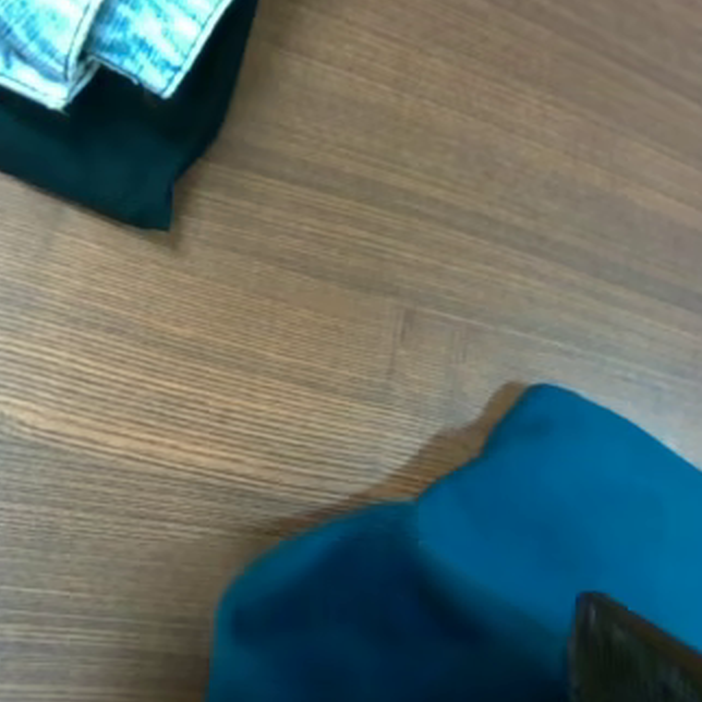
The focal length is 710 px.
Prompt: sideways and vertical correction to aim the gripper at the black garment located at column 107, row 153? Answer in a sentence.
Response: The horizontal and vertical correction to target the black garment located at column 107, row 153 is 6.8 centimetres left and 2.9 centimetres up.

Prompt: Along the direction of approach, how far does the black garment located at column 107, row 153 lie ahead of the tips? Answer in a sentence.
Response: To be level with the black garment located at column 107, row 153, the gripper must still advance 21.9 centimetres.

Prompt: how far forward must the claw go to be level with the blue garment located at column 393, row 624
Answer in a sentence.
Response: The axial distance from the jaws to the blue garment located at column 393, row 624 is 16.5 centimetres.

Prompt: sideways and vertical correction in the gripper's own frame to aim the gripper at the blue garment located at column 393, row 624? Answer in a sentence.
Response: The alignment correction needed for the blue garment located at column 393, row 624 in gripper coordinates is 5.1 centimetres right and 16.7 centimetres down.

